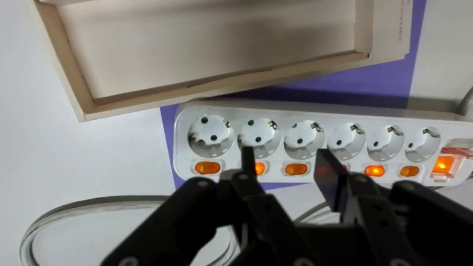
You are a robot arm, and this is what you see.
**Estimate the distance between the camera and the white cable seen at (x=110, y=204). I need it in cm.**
approximately 27.8 centimetres

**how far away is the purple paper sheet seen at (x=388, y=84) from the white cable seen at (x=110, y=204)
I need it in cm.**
approximately 31.4 centimetres

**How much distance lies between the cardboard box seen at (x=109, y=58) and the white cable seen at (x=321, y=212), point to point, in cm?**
approximately 28.3 centimetres

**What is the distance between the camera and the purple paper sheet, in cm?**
approximately 28.3 centimetres

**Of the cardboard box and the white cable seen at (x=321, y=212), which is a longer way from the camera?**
the white cable

